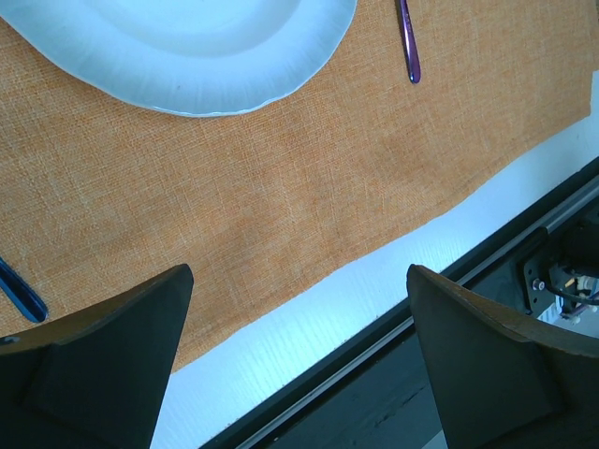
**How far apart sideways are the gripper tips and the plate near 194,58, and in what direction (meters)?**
Left by 0.057 m.

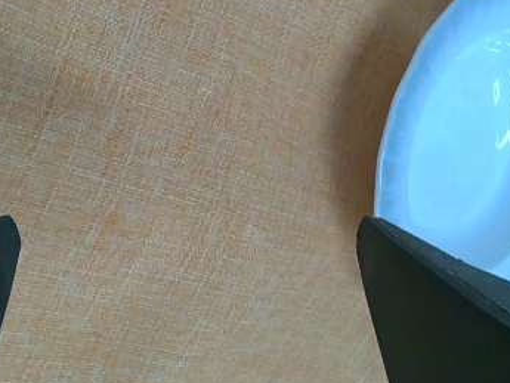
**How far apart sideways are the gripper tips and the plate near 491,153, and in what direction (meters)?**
Right by 0.187 m.

